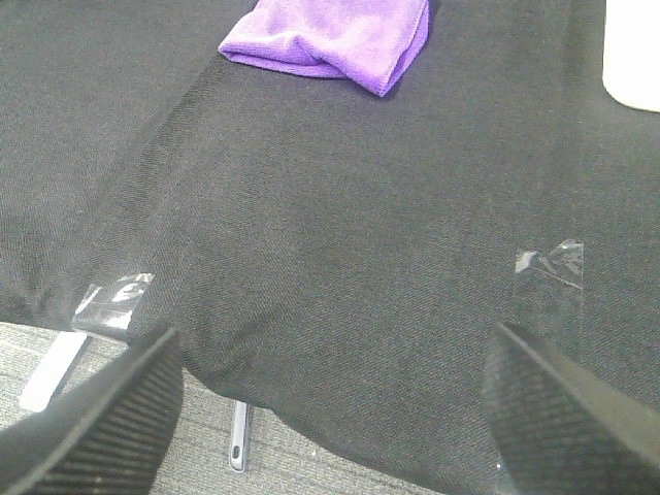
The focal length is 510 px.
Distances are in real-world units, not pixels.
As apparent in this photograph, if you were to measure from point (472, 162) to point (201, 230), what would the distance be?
0.749 feet

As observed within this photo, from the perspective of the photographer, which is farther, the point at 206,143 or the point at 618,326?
the point at 206,143

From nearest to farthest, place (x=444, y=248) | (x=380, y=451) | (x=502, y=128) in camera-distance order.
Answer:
1. (x=380, y=451)
2. (x=444, y=248)
3. (x=502, y=128)

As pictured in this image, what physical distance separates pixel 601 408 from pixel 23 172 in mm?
492

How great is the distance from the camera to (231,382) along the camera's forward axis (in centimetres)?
34.5

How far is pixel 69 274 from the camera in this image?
1.292ft

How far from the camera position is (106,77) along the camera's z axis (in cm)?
52.5

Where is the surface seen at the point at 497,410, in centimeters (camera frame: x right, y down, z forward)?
(3.8, 4.2, 11.9)

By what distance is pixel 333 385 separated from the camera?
33.5cm

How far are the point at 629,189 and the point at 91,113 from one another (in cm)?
47.4

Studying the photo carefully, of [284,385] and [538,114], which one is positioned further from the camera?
[538,114]

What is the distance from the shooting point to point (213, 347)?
0.355 metres

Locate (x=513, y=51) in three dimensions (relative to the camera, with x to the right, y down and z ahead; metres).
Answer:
(0.177, -0.174, 0.505)

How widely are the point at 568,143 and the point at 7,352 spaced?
4.068 feet

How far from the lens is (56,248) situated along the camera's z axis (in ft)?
1.341

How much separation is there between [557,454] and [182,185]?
0.388 m

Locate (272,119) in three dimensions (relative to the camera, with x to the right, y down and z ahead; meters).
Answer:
(-0.053, -0.102, 0.475)

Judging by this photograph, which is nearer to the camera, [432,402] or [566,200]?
[432,402]

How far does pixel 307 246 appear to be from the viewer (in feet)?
1.292

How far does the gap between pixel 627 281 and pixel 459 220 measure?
0.120 m

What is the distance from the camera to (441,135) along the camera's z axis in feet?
1.473

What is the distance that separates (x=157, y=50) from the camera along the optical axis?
54.5 cm

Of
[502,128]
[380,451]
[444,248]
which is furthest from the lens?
[502,128]
